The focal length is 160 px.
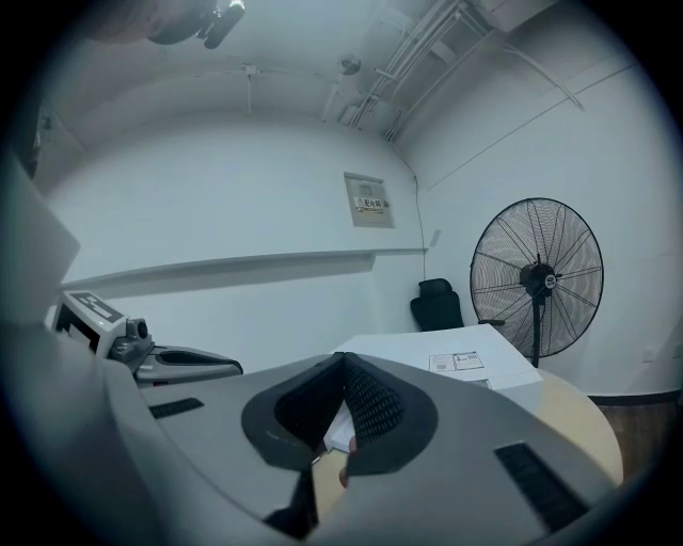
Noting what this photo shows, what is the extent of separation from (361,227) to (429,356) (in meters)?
1.145

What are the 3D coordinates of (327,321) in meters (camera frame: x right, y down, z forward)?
(-0.132, 0.372, 1.206)

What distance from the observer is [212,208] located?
878 millimetres

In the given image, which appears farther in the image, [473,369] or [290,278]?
[290,278]

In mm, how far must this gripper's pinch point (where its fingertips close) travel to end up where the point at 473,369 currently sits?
267

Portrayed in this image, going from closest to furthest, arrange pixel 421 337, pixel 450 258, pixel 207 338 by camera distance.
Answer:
pixel 421 337 < pixel 207 338 < pixel 450 258

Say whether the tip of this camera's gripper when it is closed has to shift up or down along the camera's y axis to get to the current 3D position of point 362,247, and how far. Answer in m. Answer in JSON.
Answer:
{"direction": "up", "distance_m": 0.254}

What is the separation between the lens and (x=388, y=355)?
36.0cm

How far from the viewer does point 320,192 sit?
121.3cm

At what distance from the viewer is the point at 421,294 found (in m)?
1.398

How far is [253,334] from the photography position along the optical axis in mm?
982

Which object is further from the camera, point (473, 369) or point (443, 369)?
point (443, 369)

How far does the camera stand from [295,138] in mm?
1210

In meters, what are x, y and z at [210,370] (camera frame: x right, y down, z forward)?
(-0.139, 0.102, 0.124)

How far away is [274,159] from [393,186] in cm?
118.4

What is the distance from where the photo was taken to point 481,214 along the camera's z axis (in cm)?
109.4

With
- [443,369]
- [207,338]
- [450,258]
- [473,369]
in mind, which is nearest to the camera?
[473,369]

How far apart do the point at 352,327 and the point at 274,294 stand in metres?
0.662

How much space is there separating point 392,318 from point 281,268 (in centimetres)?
100.0

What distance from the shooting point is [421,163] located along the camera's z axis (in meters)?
1.558

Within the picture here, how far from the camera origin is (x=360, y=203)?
138.5cm

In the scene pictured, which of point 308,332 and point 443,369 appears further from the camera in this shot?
point 308,332

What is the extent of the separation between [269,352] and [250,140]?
5.659ft

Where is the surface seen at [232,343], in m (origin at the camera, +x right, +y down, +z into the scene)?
(-0.757, 0.478, 0.911)

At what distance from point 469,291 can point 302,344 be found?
4.943ft

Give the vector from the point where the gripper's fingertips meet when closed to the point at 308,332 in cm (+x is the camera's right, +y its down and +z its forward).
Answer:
(-25.4, 38.3, 103.1)

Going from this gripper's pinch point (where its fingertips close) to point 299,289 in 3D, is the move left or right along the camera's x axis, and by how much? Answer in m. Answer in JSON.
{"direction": "left", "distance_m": 0.324}
